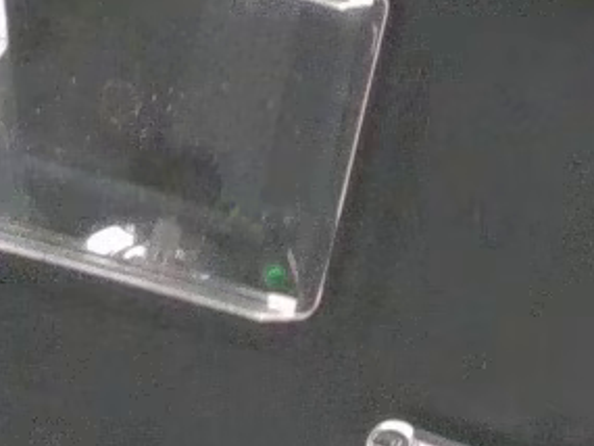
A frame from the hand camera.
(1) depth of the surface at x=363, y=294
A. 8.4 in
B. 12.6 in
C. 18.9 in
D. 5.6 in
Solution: B
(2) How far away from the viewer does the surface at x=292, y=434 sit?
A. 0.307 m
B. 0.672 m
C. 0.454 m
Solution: A
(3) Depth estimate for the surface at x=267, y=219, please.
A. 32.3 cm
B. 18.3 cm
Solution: A
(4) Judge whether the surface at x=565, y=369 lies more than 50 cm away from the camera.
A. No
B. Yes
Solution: A
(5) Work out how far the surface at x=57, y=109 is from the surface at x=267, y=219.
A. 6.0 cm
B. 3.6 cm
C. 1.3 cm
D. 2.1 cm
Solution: A
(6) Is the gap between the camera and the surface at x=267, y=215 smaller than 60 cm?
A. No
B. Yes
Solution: B
